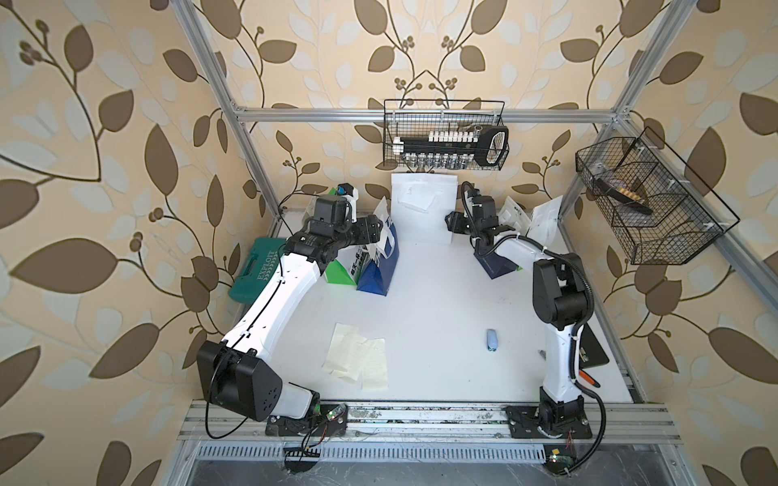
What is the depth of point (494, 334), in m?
0.878
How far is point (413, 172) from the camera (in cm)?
112.4
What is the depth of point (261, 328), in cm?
44.1
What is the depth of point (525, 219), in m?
0.847
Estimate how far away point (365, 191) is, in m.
1.191
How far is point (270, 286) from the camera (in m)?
0.487
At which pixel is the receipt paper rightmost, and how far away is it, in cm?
(478, 366), 84.4 cm
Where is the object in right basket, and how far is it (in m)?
(629, 196), 0.764 m
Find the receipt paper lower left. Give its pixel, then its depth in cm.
(374, 360), 85.9 cm
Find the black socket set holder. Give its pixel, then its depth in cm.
(486, 146), 85.1 cm
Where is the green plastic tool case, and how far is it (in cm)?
(260, 248), 105.0 cm
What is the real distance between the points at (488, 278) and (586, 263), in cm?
40.2
